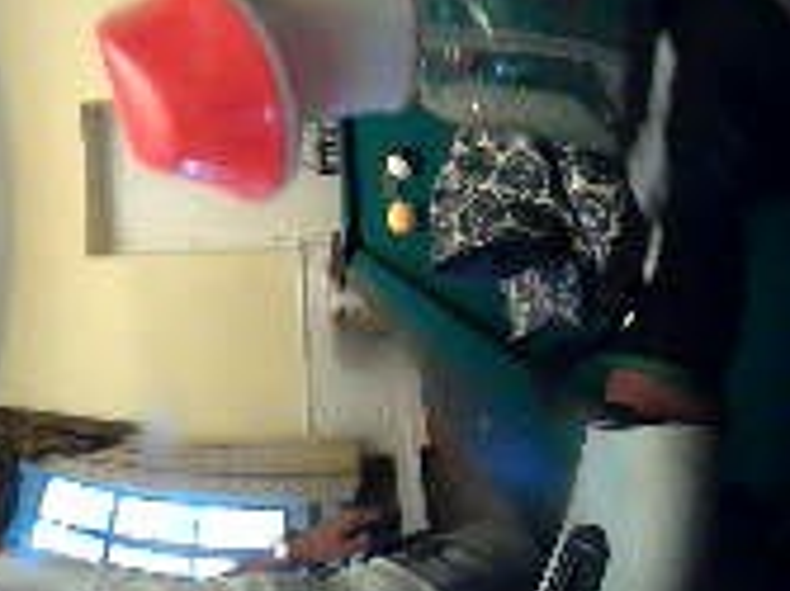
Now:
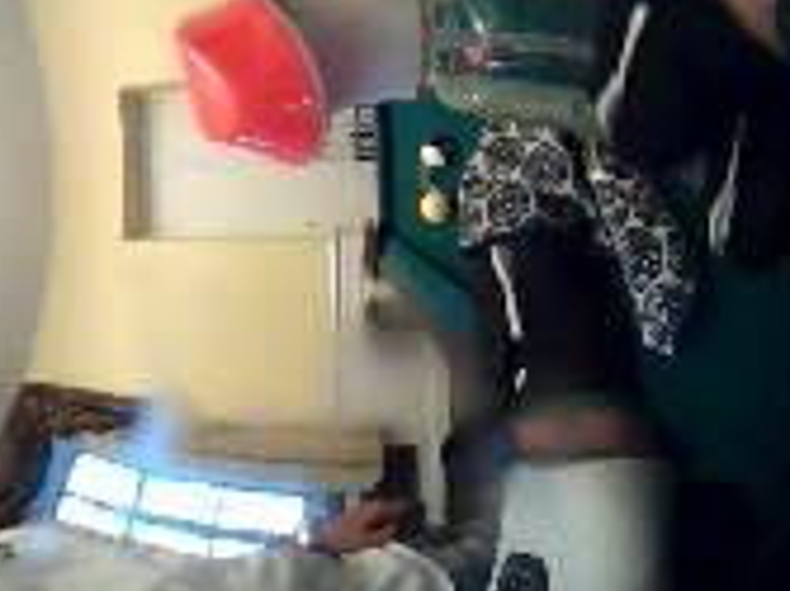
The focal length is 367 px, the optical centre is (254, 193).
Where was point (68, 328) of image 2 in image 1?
[33, 349]
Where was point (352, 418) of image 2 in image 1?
[324, 430]
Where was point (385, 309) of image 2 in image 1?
[353, 322]
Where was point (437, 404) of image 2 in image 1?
[410, 413]
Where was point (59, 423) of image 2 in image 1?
[27, 447]
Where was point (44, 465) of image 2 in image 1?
[15, 491]
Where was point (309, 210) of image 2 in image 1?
[274, 223]
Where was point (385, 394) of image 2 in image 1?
[356, 406]
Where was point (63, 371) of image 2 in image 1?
[29, 393]
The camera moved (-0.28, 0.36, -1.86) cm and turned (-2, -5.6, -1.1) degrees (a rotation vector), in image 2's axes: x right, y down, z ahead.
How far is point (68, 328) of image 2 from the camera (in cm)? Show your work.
Same point in image 1: (33, 349)
Lens distortion: too large to triangulate
Depth ≈ 314.5 cm
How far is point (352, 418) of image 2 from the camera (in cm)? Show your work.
Same point in image 1: (324, 430)
Lens distortion: too large to triangulate
Depth ≈ 217.4 cm
